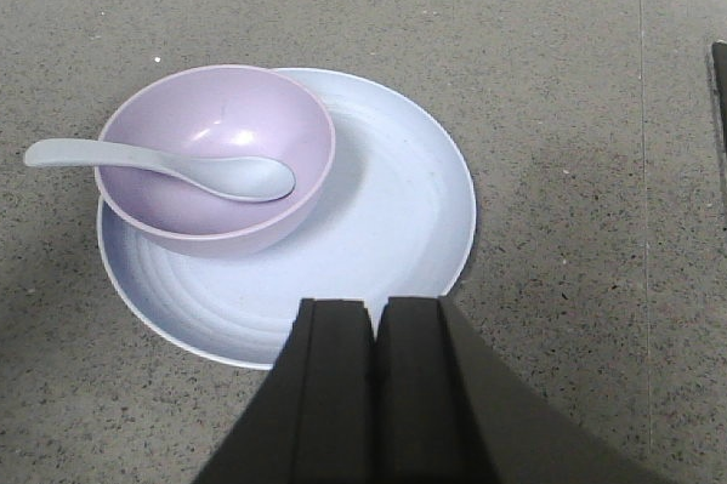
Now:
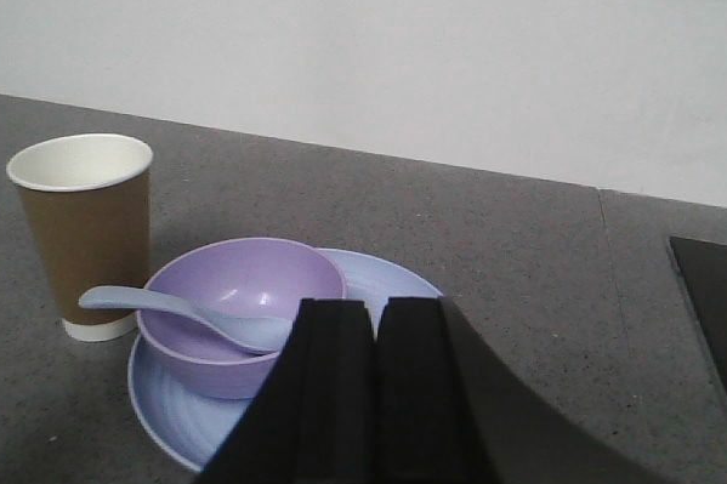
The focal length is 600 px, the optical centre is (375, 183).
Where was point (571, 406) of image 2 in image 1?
[572, 257]
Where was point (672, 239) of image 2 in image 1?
[716, 46]
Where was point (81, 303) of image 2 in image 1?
[28, 162]
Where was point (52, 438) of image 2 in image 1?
[31, 290]
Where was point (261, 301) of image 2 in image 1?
[242, 137]
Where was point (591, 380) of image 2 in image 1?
[598, 226]
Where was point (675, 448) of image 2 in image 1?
[675, 304]
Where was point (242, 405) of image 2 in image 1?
[225, 260]
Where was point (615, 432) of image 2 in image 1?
[616, 286]
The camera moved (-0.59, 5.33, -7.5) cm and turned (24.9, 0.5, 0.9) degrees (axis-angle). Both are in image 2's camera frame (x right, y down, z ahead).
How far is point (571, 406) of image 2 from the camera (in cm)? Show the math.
In image 1: (572, 257)
Lens distortion: small
With the camera's turn undone = (572, 257) rotated by (-24.9, -0.5, -0.9) degrees = (602, 552)
Disparity in y = 552 − 406 = 146 px
Pixels from centre = 552 − 183 = 369 px
Depth = (focal length × move down − pixels from centre × move ahead) / disparity = (600 × 5.33 − 369 × (-7.5)) / 146 = (3198 − (-2767.5)) / 146 = 5965.5 / 146 = 40.9 cm
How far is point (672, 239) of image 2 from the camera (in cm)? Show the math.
In image 1: (716, 46)
Lens distortion: small
With the camera's turn undone = (716, 46) rotated by (-24.9, -0.5, -0.9) degrees = (707, 306)
Disparity in y = 306 − 239 = 67 px
Pixels from centre = 306 − 183 = 123 px
Depth = (focal length × move down − pixels from centre × move ahead) / disparity = (600 × 5.33 − 123 × (-7.5)) / 67 = (3198 − (-922.5)) / 67 = 4120.5 / 67 = 61.5 cm
